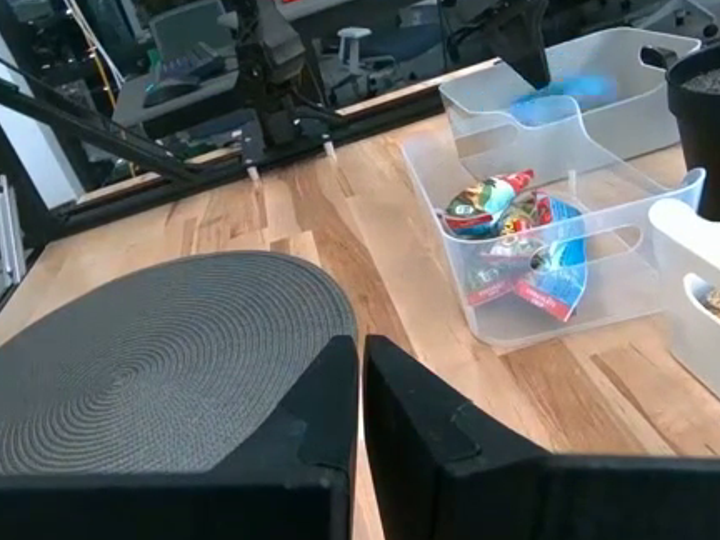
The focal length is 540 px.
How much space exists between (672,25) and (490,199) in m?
4.076

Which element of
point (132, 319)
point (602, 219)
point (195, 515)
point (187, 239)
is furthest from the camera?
point (187, 239)

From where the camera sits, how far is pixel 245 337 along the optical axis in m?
0.411

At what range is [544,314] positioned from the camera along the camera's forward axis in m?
0.334

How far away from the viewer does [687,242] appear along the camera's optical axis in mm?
258

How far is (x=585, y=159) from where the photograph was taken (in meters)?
0.489

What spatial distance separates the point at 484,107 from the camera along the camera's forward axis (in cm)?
57.4

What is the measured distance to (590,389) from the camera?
301 mm

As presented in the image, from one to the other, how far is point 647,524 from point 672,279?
0.904 feet

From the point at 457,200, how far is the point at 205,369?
221mm

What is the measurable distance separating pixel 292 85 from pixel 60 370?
446mm

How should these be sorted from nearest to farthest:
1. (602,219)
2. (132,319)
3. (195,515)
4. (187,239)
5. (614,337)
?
(195,515)
(602,219)
(614,337)
(132,319)
(187,239)

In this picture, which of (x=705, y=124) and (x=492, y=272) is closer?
(x=492, y=272)

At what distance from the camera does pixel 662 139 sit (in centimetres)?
49.1

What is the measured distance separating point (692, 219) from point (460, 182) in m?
0.245

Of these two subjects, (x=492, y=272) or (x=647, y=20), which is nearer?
(x=492, y=272)

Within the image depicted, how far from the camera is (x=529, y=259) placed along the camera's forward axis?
316 millimetres

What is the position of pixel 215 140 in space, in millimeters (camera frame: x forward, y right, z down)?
(931, -256, -229)

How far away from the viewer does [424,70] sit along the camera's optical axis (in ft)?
11.253

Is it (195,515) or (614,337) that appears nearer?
(195,515)

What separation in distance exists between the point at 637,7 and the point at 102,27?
339.5 centimetres

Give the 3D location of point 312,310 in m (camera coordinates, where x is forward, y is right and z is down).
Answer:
(0.422, -0.038, 0.032)

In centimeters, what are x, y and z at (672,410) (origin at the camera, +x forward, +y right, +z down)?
(27.8, 15.1, 6.8)
